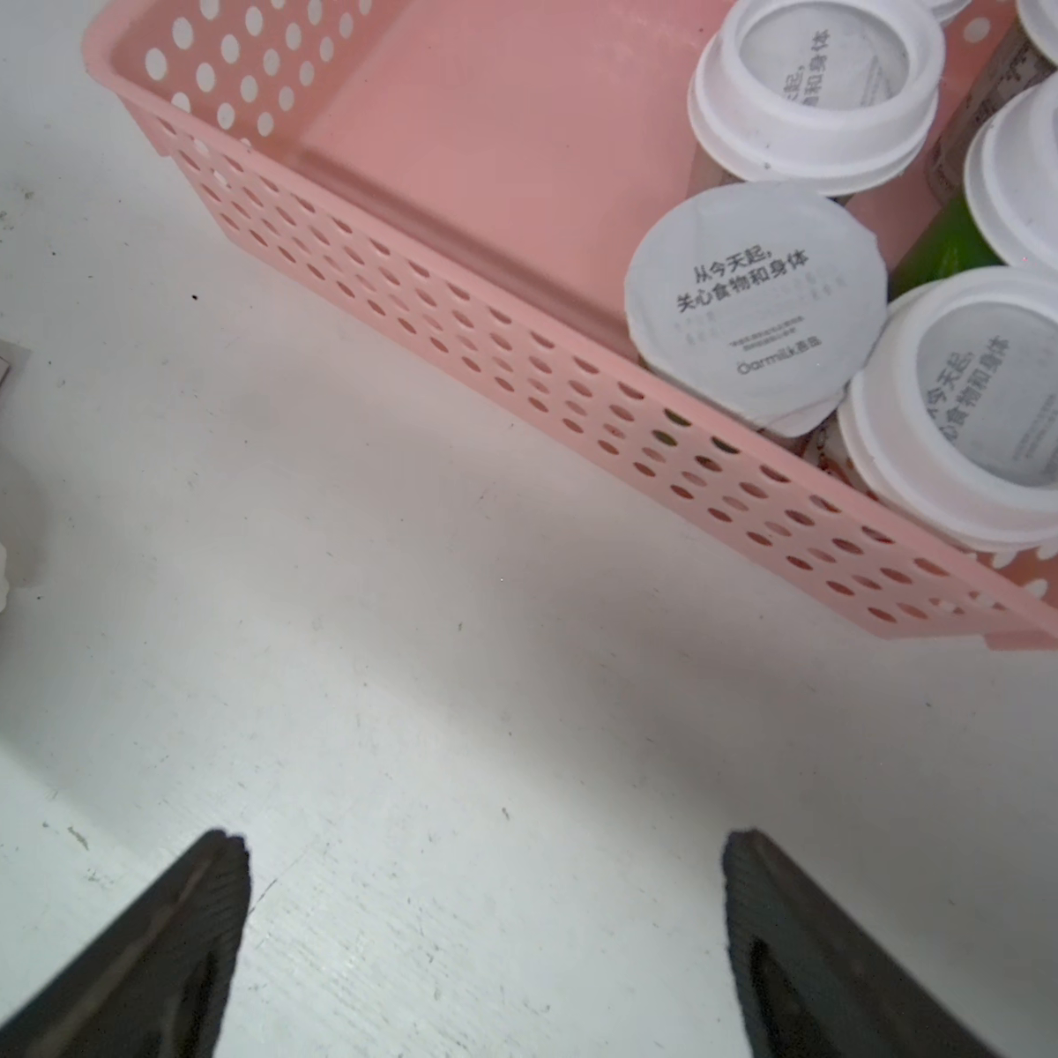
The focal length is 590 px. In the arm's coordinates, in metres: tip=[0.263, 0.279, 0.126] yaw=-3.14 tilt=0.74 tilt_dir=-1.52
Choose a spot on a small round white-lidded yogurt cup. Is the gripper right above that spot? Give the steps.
Small round white-lidded yogurt cup: at (999, 424)
Where the gripper would land: (488, 778)
Error right in the picture ≈ 0.137 m
Error up in the picture ≈ 0.091 m
Picture right, in the arm's axes = (cos(yaw), sin(yaw)) = (cos(-3.14), sin(-3.14)) = (-1.000, -0.002)
Picture up, in the arm's axes = (-sin(yaw), cos(yaw)) = (0.002, -1.000)
Move = error right × picture right + error up × picture up = 0.137 × (-1.000, -0.002) + 0.091 × (0.002, -1.000) = (-0.137, -0.091) m
Target = tip + move = (0.263, 0.279) + (-0.137, -0.091) = (0.126, 0.188) m
Length of the move = √((-0.137)² + (-0.091)²) = 0.164 m
Lined up (within 0.02 m)? 0.164 ≥ 0.02, so no
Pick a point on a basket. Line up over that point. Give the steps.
Basket: at (441, 156)
Where the gripper would land: (488, 778)
Error right in the picture ≈ -0.022 m
Error up in the picture ≈ 0.249 m
Picture right, in the arm's axes = (cos(yaw), sin(yaw)) = (cos(-3.14), sin(-3.14)) = (-1.000, -0.002)
Picture up, in the arm's axes = (-sin(yaw), cos(yaw)) = (0.002, -1.000)
Move = error right × picture right + error up × picture up = -0.022 × (-1.000, -0.002) + 0.249 × (0.002, -1.000) = (0.022, -0.249) m
Target = tip + move = (0.263, 0.279) + (0.022, -0.249) = (0.285, 0.030) m
Length of the move = √(0.022² + (-0.249)²) = 0.250 m
Lined up already (within 0.02 m)? 0.250 ≥ 0.02, so no
